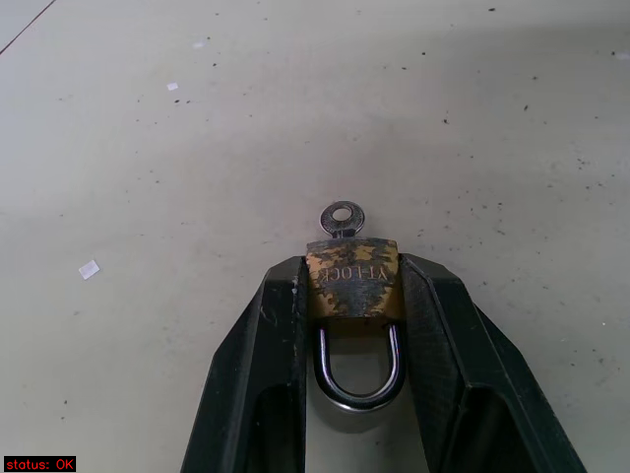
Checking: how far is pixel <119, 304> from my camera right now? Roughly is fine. Somewhere near 11 cm.
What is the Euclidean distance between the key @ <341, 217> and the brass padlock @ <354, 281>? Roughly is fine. Straight line: 3 cm.
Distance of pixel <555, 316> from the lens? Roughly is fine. It's about 9 cm away.
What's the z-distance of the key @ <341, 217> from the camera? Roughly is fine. Approximately 12 cm.
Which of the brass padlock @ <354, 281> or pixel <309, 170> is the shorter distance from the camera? The brass padlock @ <354, 281> is closest.
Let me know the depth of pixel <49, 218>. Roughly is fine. Its depth is about 13 cm.
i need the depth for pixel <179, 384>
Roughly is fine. Looks like 9 cm.
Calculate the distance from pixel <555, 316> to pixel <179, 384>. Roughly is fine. 9 cm
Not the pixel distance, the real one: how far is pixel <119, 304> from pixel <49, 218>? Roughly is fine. 5 cm or so.
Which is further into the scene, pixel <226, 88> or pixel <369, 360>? That would be pixel <226, 88>.
